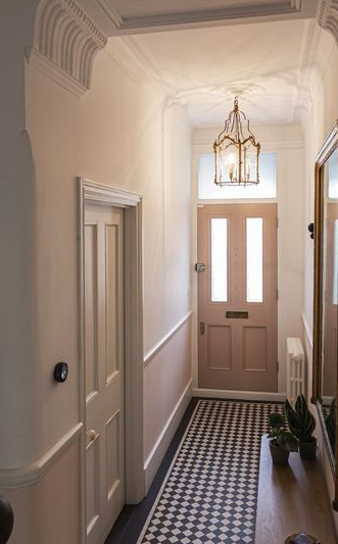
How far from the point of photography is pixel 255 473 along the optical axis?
11.3ft

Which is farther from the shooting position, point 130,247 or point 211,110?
point 211,110

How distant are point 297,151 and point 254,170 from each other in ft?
1.54

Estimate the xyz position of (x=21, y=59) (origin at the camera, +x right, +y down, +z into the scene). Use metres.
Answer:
(-0.49, -0.72, 1.71)

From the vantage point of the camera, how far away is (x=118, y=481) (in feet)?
9.86

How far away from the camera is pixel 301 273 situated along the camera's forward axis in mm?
4858

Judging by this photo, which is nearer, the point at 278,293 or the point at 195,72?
the point at 195,72

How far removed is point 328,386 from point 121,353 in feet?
4.33

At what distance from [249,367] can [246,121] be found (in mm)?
2500

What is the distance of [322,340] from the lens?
2523mm

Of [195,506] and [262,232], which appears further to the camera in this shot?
[262,232]

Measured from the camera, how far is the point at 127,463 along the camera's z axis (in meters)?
3.10

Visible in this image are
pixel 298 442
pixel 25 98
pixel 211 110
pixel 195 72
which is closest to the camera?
pixel 25 98

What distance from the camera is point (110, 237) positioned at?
2833mm

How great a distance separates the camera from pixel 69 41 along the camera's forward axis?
76.4 inches

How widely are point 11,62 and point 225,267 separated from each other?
3.63 m

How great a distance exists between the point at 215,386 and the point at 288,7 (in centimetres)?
397

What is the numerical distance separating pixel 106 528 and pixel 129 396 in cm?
76

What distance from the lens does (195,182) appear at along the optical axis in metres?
5.08

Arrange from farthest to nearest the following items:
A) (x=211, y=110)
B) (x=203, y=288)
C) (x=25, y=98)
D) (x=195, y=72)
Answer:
(x=203, y=288) > (x=211, y=110) > (x=195, y=72) > (x=25, y=98)

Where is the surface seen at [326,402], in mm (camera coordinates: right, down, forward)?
(756, 628, 2263)

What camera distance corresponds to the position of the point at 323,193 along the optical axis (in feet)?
8.49

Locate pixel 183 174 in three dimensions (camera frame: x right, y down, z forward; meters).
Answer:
(0.14, -0.93, 4.67)
